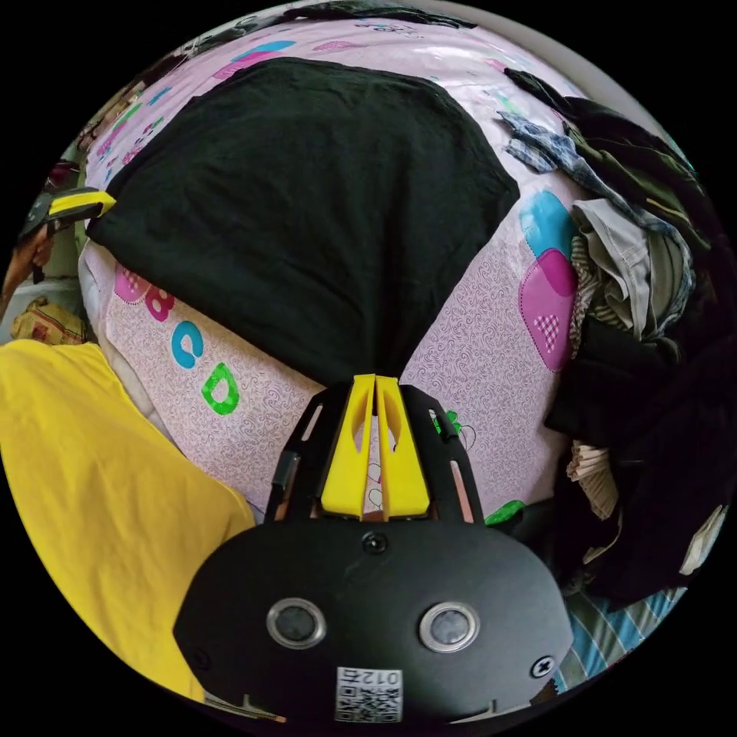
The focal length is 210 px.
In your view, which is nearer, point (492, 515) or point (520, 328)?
point (520, 328)

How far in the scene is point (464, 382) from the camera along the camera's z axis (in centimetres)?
23.1

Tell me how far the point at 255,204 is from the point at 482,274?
0.25 meters

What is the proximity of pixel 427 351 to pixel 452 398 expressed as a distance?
0.06 m

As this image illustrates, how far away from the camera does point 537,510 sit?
292 millimetres

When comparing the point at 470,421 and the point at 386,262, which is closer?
the point at 386,262

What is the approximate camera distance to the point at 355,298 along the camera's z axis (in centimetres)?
19.1

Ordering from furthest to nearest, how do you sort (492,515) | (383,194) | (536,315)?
1. (492,515)
2. (536,315)
3. (383,194)

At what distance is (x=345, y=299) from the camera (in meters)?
0.19

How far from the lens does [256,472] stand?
0.737 ft

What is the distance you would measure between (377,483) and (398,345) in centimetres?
16.8

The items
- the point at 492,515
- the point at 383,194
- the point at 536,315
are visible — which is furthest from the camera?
the point at 492,515

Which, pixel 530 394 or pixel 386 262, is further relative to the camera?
pixel 530 394

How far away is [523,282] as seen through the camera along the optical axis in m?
0.21

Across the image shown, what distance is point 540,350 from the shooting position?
0.23 m

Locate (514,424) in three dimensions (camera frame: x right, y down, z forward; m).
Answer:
(0.197, 0.066, 0.251)

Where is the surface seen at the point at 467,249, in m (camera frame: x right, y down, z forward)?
(0.099, -0.131, 0.185)

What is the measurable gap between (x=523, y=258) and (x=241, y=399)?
367mm

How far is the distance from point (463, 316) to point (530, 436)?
0.694 ft

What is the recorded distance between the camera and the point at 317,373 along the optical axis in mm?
196

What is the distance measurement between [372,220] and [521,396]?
10.75 inches

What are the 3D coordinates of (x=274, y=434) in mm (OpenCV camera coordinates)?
(-106, 63, 218)

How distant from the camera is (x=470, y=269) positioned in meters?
0.20
